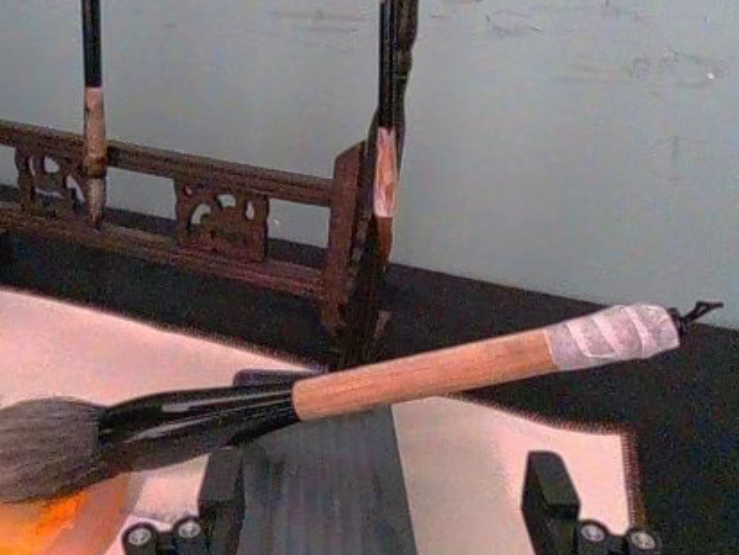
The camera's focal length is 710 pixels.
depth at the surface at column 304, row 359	376 millimeters
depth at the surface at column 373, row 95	460 millimeters
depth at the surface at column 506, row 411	348 millimeters
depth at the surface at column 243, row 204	331 millimeters
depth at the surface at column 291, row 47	461 millimeters
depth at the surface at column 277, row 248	510 millimeters
